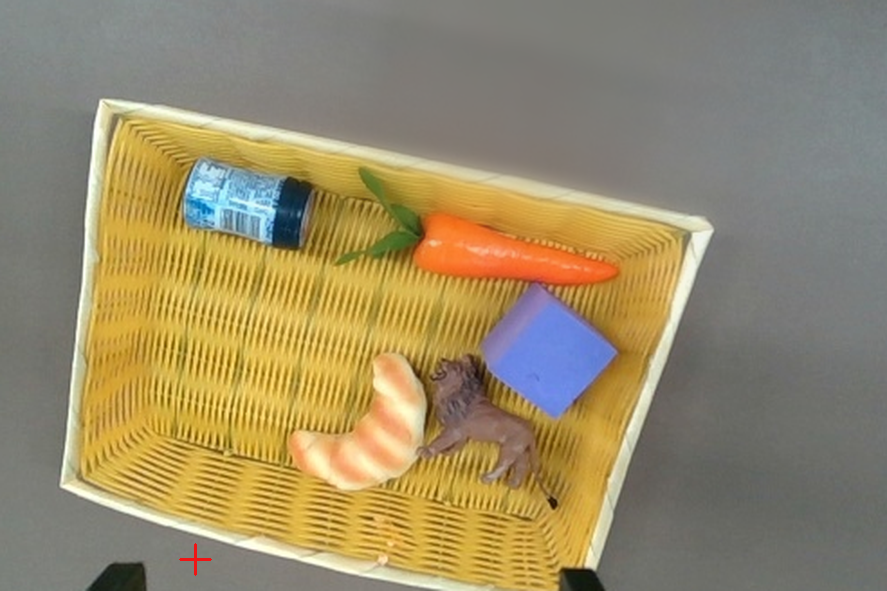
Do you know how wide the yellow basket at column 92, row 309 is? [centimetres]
38.2 cm
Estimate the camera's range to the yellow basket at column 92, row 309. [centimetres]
46.9 cm
